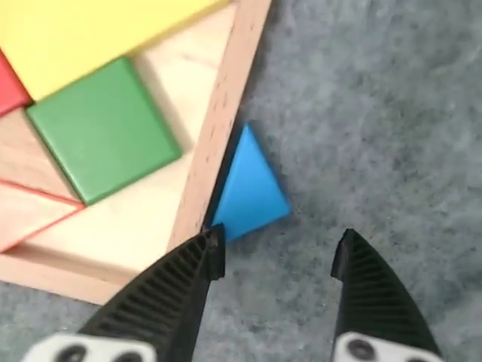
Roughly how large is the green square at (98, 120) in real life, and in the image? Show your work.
Real span ≈ 3.5 cm
Edges: (77, 81), (132, 182)
Span in pixels = √((132 − 77)² + (182 − 81)²) = 115 px
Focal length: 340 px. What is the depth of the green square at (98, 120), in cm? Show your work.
Depth = focal length × real span ÷ span in pixels = 340 × 3.5 ÷ 115 = 10.3 cm
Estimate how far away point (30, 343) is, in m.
0.130
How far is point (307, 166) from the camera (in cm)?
12.4
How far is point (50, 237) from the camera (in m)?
0.122
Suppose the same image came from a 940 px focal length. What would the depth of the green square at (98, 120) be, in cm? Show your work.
Depth = focal length × real span ÷ span in pixels = 940 × 3.5 ÷ 115 = 28.6 cm
